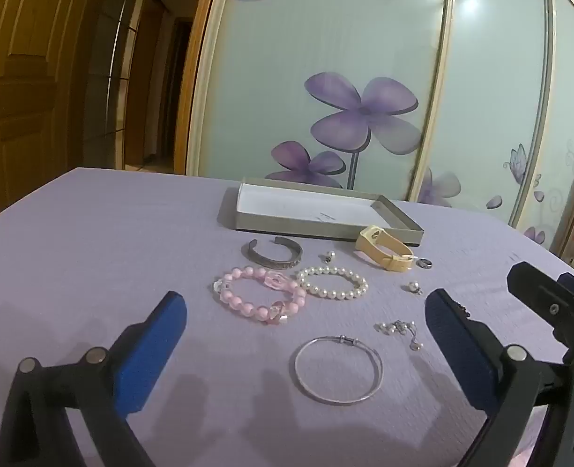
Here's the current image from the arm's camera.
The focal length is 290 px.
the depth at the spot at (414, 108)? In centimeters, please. 91 centimeters.
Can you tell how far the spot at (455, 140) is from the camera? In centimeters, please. 101 centimeters.
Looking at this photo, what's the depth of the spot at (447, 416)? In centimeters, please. 16 centimeters.
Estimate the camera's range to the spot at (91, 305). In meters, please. 0.21 meters.
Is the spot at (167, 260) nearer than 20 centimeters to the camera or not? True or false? False.
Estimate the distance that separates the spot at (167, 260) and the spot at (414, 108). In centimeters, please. 98 centimeters.
